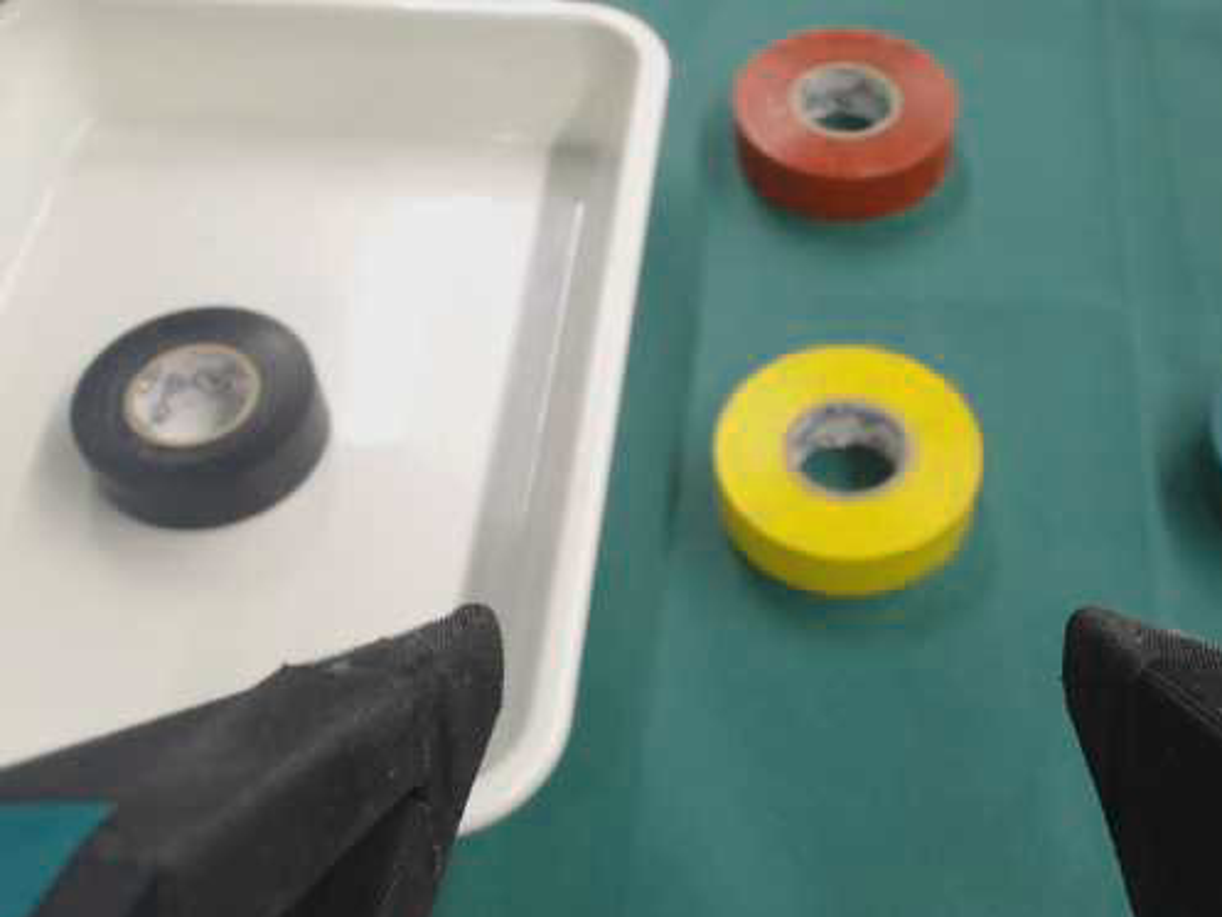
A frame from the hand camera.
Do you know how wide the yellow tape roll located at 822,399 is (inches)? Somewhere near 2.9 inches.
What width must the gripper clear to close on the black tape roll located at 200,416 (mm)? Somewhere near 65 millimetres.
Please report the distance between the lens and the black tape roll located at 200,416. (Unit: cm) It's 45.3 centimetres away.
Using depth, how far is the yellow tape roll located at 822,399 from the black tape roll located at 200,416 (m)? 0.180 metres or so.
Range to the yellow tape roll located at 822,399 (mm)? I'd say 446 millimetres.
